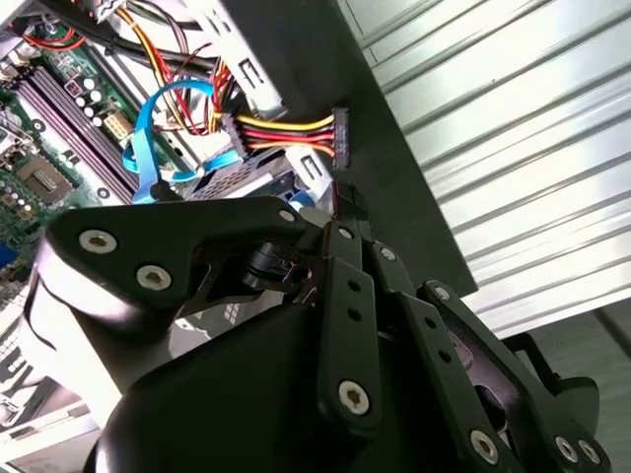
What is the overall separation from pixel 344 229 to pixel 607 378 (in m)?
1.692

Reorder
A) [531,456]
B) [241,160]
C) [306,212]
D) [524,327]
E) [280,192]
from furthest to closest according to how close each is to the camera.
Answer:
[524,327] > [241,160] > [280,192] > [306,212] > [531,456]

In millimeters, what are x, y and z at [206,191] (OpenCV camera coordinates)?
(-70, -28, 254)

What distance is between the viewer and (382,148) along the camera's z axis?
0.548ft

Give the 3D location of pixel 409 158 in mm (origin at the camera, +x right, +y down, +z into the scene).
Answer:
(41, -33, 169)

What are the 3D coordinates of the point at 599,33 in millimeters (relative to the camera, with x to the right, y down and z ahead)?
(215, -152, 291)

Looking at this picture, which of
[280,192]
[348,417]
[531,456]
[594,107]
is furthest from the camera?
[594,107]

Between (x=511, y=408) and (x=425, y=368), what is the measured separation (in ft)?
0.105

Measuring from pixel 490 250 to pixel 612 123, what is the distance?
0.504ft

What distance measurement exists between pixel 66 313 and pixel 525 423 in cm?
9.8

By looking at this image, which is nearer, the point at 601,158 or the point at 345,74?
the point at 345,74

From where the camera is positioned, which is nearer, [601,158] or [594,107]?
[594,107]

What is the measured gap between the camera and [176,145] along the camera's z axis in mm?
348

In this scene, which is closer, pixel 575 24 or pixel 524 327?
pixel 575 24

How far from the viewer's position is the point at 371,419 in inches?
2.45

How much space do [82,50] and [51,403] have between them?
11.47 inches

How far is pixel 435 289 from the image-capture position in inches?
4.81

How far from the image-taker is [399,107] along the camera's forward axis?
1.081 ft

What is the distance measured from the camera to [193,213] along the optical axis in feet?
0.308

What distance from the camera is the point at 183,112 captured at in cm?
26.6

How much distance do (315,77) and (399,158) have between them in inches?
1.95

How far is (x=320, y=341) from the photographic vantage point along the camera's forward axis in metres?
0.073

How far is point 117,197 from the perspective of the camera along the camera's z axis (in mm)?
365
